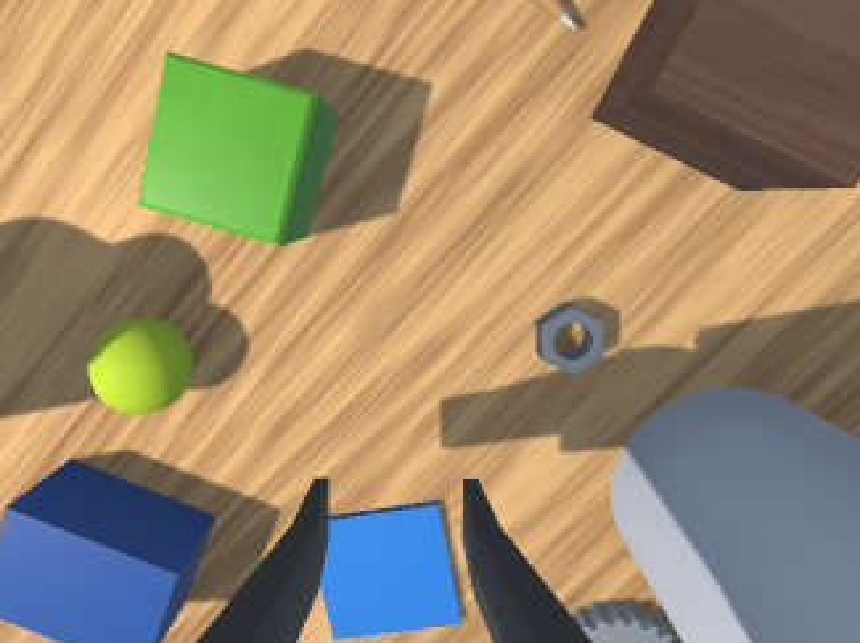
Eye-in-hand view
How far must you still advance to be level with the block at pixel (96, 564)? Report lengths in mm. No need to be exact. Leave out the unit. 16
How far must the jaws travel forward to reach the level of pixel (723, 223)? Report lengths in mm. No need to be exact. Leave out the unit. 40
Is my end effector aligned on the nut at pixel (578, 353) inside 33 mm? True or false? false
